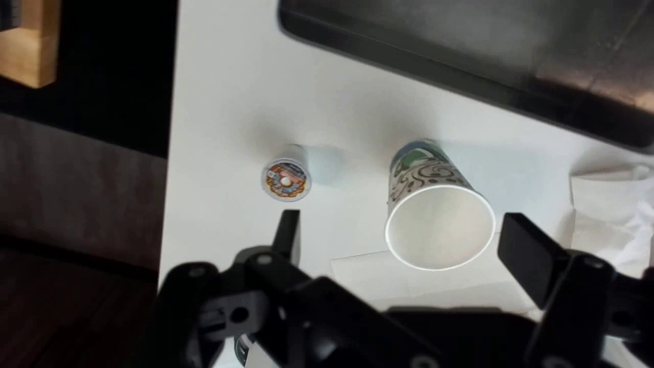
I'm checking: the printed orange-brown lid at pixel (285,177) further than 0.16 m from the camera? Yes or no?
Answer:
yes
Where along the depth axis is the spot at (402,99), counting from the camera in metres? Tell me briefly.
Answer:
0.367 m.
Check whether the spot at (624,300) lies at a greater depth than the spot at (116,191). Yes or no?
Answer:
no
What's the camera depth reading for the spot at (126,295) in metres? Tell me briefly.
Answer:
About 1.737 m.
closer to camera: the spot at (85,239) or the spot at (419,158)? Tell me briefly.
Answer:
The spot at (419,158).
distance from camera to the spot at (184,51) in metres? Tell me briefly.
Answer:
Its depth is about 0.355 m.
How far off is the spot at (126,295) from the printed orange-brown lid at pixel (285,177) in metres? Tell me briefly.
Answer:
roughly 1.721 m
